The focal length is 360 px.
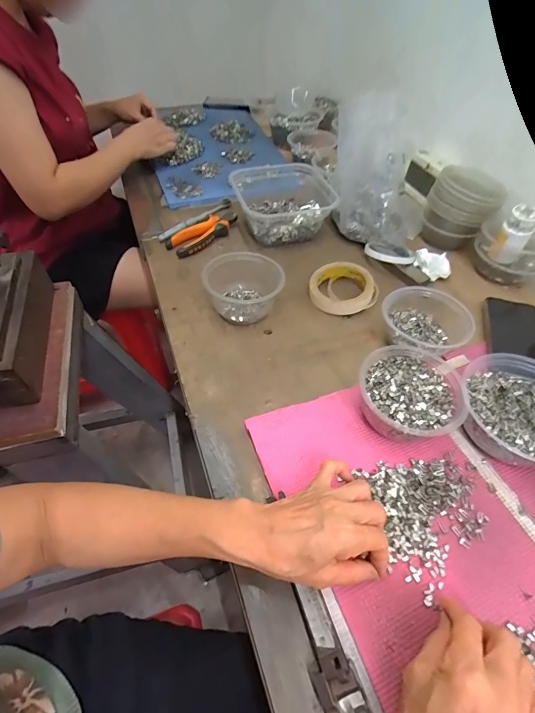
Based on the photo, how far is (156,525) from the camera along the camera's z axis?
1.019 ft

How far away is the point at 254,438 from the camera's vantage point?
0.417 m

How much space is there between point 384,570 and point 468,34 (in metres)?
0.877

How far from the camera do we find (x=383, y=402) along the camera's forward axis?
0.395 m

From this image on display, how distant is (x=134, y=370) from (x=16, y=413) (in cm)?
38.8

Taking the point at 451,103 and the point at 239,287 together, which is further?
the point at 451,103

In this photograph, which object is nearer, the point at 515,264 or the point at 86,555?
the point at 86,555

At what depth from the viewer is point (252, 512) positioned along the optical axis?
316 mm

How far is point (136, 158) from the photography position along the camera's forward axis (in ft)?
2.504

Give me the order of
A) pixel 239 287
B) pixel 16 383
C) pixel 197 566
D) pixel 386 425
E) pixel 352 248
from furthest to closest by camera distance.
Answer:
pixel 197 566 → pixel 352 248 → pixel 239 287 → pixel 16 383 → pixel 386 425

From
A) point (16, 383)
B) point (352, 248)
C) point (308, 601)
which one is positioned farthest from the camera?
point (352, 248)

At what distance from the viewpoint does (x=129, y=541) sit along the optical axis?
311 mm

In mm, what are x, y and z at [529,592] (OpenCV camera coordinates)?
(237, 214, 329)

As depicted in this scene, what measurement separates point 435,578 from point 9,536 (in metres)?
0.364

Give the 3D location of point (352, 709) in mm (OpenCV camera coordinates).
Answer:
(64, 265, 272)

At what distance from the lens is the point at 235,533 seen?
0.987 ft

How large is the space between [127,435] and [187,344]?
30.87 inches

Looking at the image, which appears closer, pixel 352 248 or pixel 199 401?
pixel 199 401

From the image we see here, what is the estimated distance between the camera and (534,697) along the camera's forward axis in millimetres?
248

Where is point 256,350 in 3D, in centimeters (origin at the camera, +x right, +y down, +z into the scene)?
(-1.5, -0.9, 51.5)

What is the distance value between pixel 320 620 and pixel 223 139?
97.2 centimetres

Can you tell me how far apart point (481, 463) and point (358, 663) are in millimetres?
237

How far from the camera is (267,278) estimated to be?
0.564 metres
